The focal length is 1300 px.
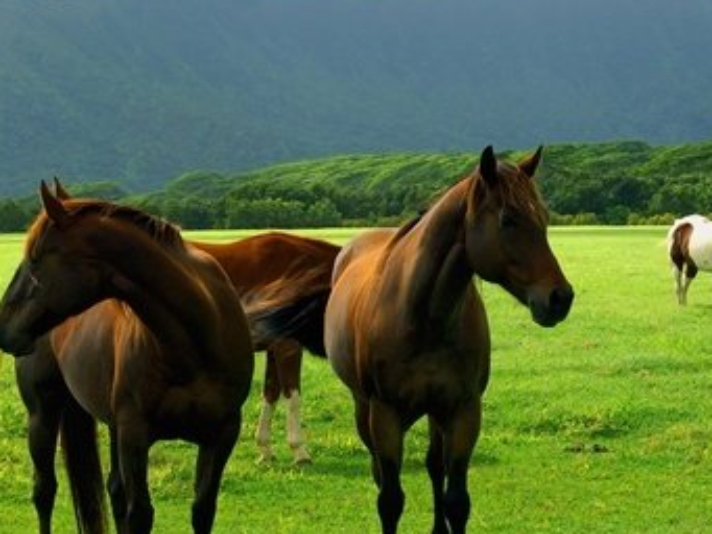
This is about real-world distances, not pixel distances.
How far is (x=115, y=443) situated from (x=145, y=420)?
1.55ft

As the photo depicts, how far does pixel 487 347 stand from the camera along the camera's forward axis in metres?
8.64

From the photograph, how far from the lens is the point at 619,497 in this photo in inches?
462

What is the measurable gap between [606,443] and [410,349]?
6353mm

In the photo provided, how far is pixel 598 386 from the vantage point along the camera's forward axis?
53.2 feet

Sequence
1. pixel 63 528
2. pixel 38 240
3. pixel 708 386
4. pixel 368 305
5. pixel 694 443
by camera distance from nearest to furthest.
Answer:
pixel 38 240 → pixel 368 305 → pixel 63 528 → pixel 694 443 → pixel 708 386

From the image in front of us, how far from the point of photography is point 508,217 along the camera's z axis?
7556 mm

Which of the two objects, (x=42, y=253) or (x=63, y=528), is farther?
(x=63, y=528)

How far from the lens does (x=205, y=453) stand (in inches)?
307

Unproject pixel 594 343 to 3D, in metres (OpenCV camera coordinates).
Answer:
(3.62, 1.17, 19.81)

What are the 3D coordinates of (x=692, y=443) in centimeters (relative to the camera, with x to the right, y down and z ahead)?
(354, 186, 1364)

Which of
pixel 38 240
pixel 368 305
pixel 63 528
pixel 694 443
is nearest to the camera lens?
pixel 38 240

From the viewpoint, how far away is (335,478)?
12607mm

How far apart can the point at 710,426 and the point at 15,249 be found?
37.1 metres

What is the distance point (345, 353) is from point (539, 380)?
784 centimetres

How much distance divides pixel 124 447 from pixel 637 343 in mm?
13311

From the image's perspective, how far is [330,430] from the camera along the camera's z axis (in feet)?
48.1

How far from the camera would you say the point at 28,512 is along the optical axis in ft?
37.2

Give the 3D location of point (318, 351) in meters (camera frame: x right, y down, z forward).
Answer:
(-0.34, 0.78, 11.87)

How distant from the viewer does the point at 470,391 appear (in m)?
8.37

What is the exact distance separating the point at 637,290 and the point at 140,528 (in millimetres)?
23061

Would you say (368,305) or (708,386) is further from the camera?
(708,386)

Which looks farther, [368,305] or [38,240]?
[368,305]
